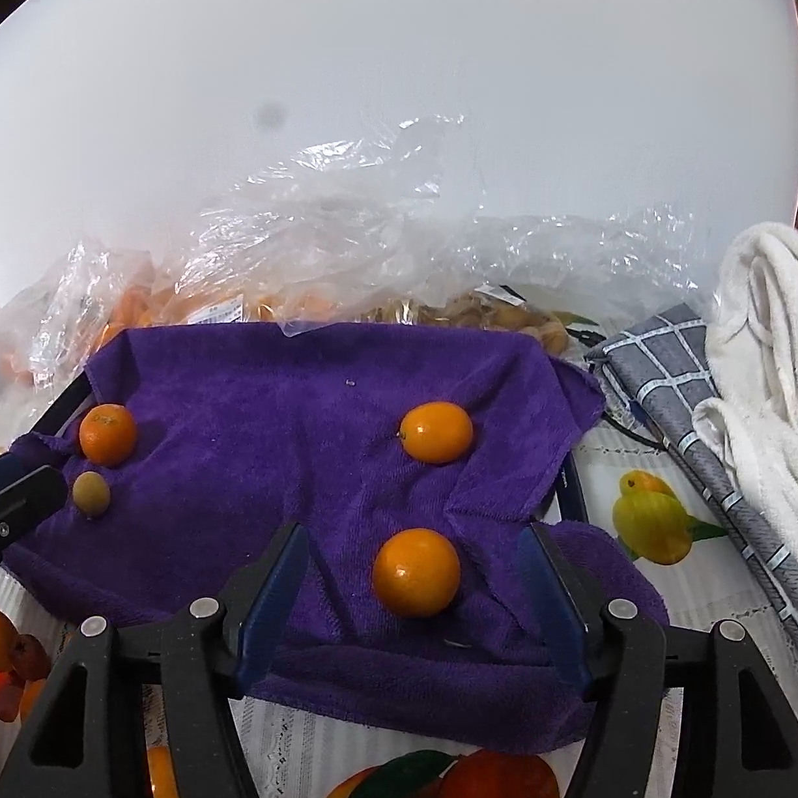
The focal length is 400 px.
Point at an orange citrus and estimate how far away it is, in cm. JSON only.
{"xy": [417, 563], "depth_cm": 13.3}
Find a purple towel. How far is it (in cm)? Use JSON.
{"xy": [262, 427], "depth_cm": 22.6}
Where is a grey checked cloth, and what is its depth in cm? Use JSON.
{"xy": [656, 369], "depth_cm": 22.3}
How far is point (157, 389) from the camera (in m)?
0.257
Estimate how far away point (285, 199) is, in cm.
28.4
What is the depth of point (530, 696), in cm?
9.7
